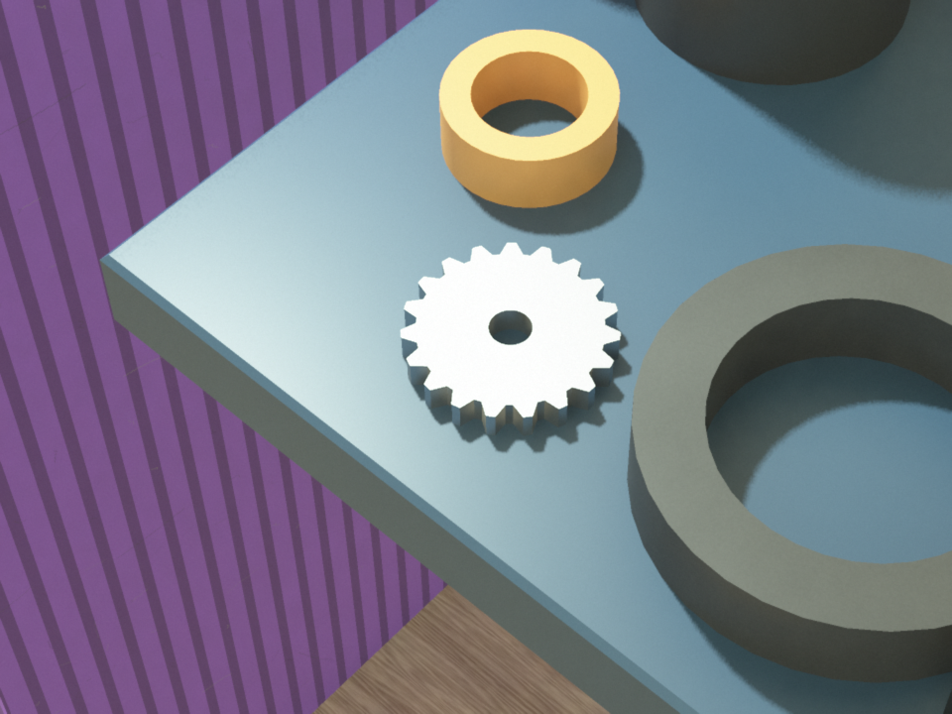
Estimate the camera's range to the roll of tape located at (529, 159). (in inches) Reply in plain English.
About 21.7 inches.
How wide is the roll of tape located at (529, 159) from the gripper's point of view? (in inches) Reply in plain English.
Maybe 1.9 inches.
Does the width of the gear exceed 1 inch?
yes
